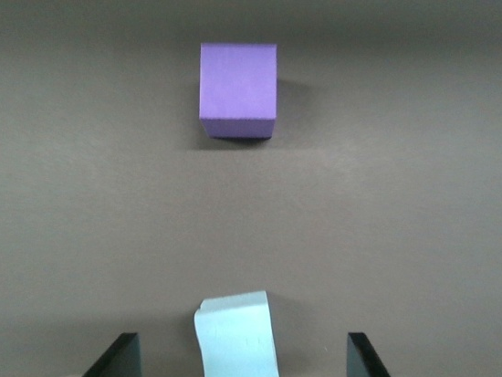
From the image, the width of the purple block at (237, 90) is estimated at 6.2 centimetres.
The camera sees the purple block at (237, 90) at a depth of 28.3 centimetres.
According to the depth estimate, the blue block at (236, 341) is 27.6 centimetres from the camera.
